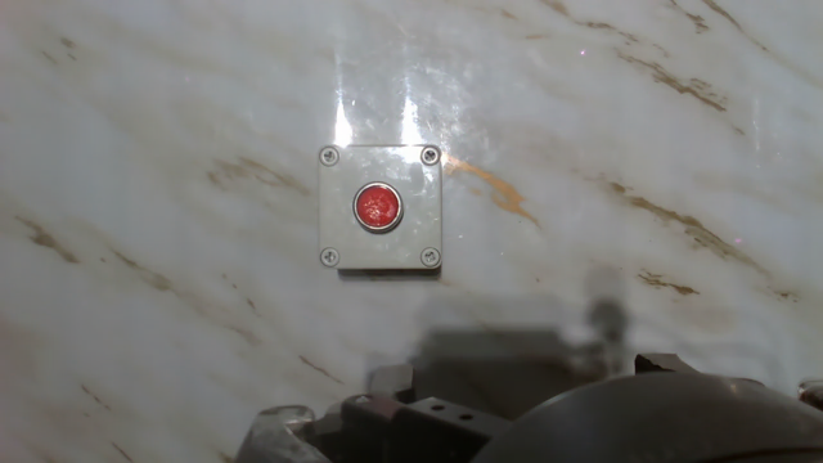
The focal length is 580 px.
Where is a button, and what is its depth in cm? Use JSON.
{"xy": [378, 203], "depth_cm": 33.6}
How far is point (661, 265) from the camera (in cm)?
42.7
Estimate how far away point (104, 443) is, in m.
0.430
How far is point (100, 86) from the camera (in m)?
0.425
